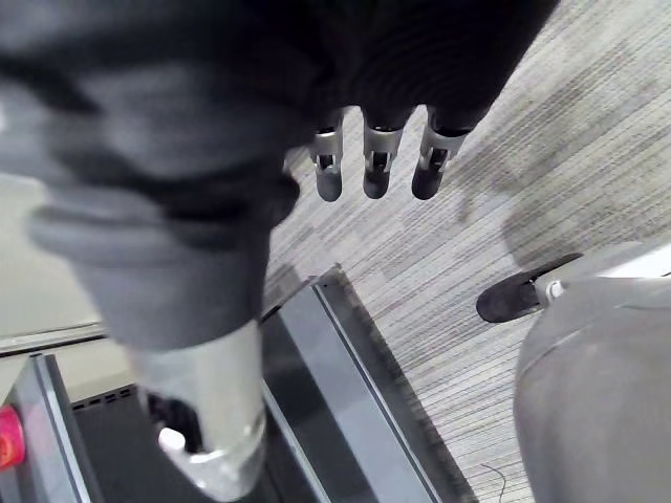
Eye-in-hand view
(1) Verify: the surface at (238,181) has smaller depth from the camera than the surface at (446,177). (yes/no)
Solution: yes
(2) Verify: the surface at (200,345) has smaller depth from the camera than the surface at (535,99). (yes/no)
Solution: yes
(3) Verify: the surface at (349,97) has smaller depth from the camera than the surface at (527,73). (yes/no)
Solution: yes
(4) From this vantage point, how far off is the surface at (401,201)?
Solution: 638 millimetres
